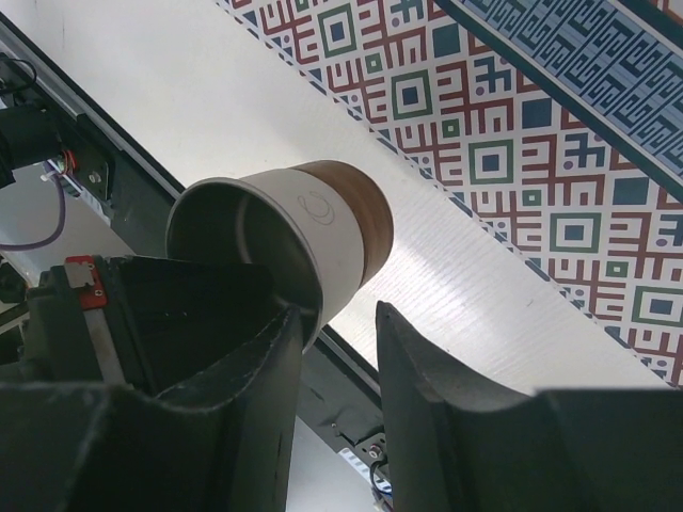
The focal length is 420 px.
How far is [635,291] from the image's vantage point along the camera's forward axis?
23.3 centimetres

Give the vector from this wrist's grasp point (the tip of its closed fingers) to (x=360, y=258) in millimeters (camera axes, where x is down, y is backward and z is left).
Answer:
(-19, -22, -9)

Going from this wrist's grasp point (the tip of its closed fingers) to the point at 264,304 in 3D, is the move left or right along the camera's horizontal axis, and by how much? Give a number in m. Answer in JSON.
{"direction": "left", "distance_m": 0.035}

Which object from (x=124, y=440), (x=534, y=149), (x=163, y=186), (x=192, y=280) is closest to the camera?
(x=124, y=440)

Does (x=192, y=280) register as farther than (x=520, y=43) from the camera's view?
No

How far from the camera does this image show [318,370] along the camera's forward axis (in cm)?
44.3

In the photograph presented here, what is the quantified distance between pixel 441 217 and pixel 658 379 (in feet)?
0.539

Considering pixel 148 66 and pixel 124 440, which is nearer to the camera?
pixel 124 440

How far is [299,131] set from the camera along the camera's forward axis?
1.003ft

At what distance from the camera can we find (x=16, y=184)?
0.646 meters

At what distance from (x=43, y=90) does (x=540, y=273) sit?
55.1cm

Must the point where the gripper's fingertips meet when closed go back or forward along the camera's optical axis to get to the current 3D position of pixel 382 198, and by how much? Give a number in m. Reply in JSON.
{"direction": "forward", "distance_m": 0.045}

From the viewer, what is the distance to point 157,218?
46.8cm

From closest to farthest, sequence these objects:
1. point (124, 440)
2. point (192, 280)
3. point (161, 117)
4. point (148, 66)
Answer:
point (124, 440)
point (192, 280)
point (148, 66)
point (161, 117)

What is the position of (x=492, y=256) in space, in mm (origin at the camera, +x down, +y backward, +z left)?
(-3, -271, -98)

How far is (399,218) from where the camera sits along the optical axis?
296 mm

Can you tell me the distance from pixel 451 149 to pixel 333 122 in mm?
85

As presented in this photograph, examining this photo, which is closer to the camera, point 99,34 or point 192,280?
point 192,280

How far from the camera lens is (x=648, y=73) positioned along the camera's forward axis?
0.604ft

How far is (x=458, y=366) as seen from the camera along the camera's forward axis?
0.296 feet

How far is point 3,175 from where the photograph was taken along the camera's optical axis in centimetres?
43.9

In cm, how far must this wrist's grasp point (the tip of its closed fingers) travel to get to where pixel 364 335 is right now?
23.7

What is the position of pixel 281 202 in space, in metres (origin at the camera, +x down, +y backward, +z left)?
(-0.021, -0.144, 0.021)

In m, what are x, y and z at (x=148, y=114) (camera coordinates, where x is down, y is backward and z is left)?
(-0.140, -0.393, 0.184)

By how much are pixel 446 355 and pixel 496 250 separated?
187 millimetres

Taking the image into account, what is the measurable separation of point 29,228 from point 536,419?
88.4 cm

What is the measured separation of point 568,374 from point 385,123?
0.689 feet
